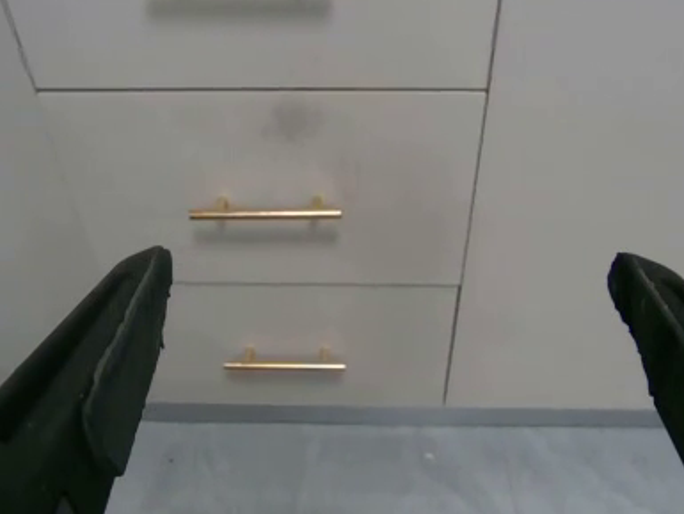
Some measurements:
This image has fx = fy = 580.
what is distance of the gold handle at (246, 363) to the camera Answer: 76.9 cm
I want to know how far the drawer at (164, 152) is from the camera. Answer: 56.7 cm
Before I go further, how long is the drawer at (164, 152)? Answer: 41.3 cm
